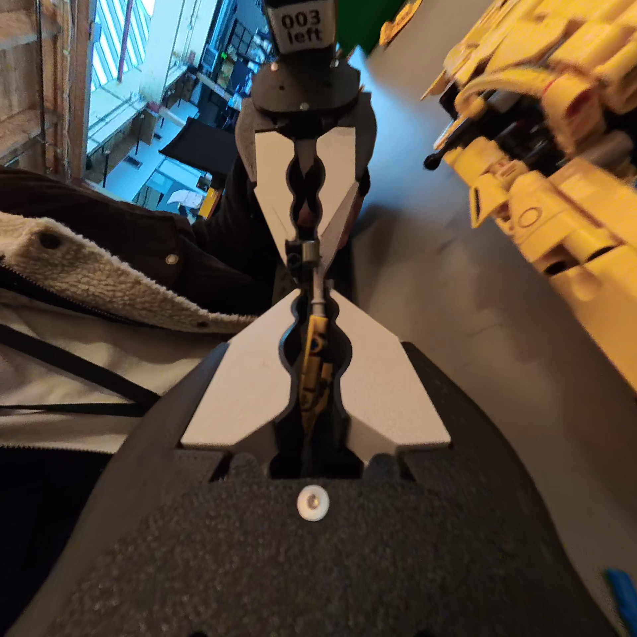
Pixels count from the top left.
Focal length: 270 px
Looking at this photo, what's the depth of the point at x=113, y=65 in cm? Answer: approximately 455.2 cm
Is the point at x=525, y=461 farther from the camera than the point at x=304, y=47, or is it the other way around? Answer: the point at x=304, y=47
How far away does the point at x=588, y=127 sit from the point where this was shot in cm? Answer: approximately 7.1 cm
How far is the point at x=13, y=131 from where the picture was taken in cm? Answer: approximately 351.5 cm
